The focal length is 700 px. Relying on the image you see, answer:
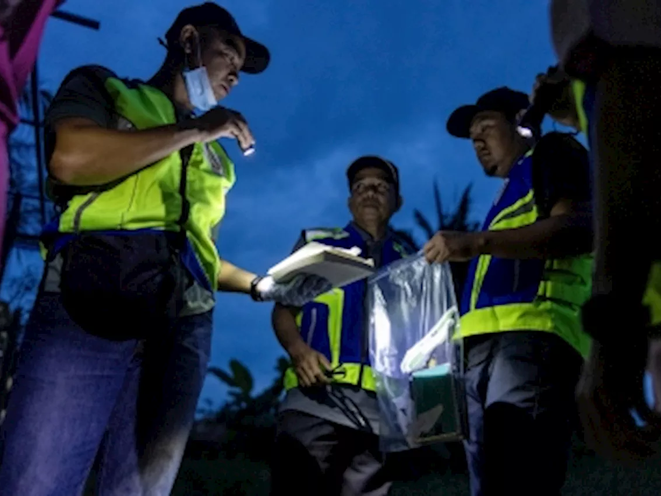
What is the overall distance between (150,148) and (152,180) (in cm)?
13

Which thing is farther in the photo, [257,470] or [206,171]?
[257,470]

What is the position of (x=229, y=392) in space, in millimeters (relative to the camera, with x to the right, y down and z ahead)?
(-1631, 2341, 11412)

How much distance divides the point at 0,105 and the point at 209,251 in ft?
2.76

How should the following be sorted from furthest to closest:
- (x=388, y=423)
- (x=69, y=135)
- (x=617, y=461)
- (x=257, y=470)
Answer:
(x=257, y=470), (x=388, y=423), (x=69, y=135), (x=617, y=461)

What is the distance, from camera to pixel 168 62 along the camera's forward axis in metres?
2.39

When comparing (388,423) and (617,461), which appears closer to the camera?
(617,461)

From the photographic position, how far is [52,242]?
1.98 meters

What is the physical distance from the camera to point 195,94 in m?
2.29

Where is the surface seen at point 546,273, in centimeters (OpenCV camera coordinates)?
(74, 9, 240)

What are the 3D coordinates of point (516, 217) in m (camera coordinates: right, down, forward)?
(0.69, -0.11, 2.60)

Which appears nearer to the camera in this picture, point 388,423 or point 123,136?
point 123,136

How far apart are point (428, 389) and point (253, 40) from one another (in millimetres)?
1467

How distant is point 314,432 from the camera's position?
10.0 ft

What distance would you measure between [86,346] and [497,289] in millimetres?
1384

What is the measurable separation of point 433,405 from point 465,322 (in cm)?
33

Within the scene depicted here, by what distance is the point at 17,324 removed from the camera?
8.90 m

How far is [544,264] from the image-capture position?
2.40 m

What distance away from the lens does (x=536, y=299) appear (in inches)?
92.1

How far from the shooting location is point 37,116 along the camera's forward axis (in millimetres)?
6185

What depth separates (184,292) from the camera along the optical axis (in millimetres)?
2013

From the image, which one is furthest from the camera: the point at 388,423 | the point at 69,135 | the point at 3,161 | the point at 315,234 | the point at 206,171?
the point at 315,234

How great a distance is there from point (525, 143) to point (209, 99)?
1389 millimetres
